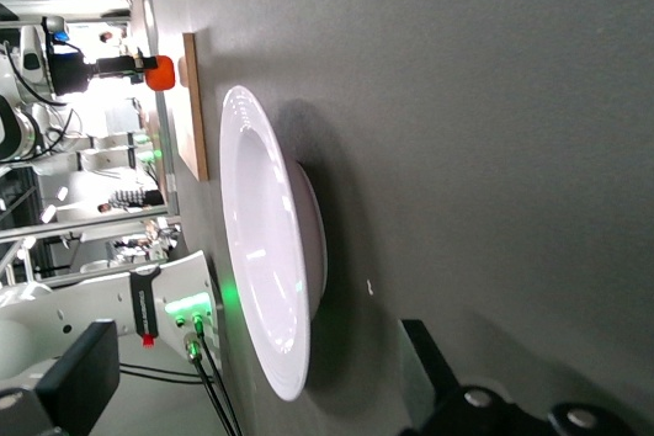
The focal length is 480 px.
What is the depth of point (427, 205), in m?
0.188
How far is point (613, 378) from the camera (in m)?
0.120
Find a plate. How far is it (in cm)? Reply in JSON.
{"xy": [271, 214], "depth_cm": 37.6}
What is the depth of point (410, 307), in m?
0.210
